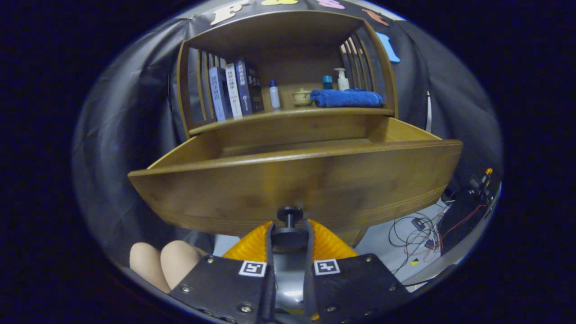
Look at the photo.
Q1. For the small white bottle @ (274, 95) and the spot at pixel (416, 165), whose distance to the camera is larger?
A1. the small white bottle @ (274, 95)

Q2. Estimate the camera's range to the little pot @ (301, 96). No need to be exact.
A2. approximately 0.47 m

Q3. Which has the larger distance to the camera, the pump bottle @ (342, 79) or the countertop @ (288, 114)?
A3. the pump bottle

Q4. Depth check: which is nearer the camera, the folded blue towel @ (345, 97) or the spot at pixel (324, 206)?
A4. the spot at pixel (324, 206)

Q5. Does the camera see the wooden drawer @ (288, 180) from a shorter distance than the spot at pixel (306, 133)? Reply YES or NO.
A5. YES

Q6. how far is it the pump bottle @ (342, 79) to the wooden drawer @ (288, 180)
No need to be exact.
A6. approximately 0.55 m

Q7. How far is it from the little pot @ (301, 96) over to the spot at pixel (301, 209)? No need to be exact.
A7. approximately 0.48 m

